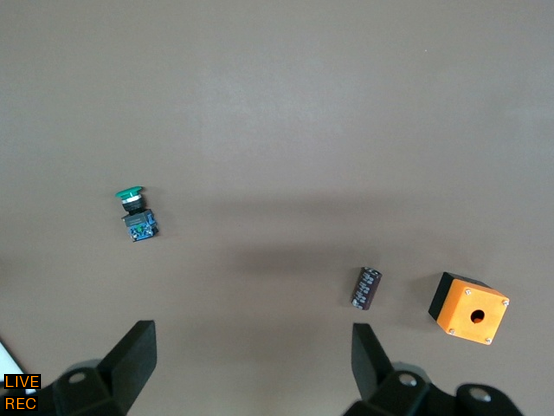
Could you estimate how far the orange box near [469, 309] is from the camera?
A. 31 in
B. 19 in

B. 19 in

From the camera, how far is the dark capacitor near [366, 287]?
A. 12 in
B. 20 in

B. 20 in

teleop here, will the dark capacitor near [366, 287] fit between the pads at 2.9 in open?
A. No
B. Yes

B. Yes

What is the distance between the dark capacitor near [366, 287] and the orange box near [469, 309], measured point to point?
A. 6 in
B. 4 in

A. 6 in

